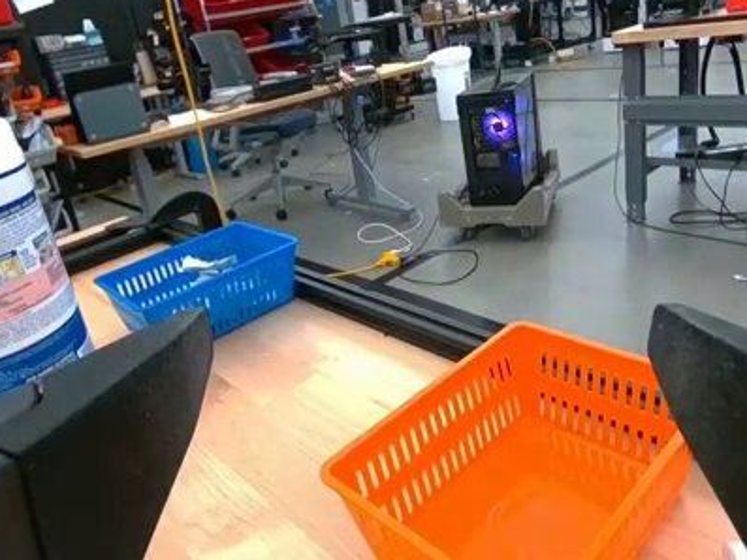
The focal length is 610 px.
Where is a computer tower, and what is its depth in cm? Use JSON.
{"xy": [499, 106], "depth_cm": 237.2}
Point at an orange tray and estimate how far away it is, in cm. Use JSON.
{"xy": [524, 465], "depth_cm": 32.0}
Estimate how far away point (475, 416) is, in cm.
32.2
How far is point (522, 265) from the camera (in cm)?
225.0
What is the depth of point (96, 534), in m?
0.07
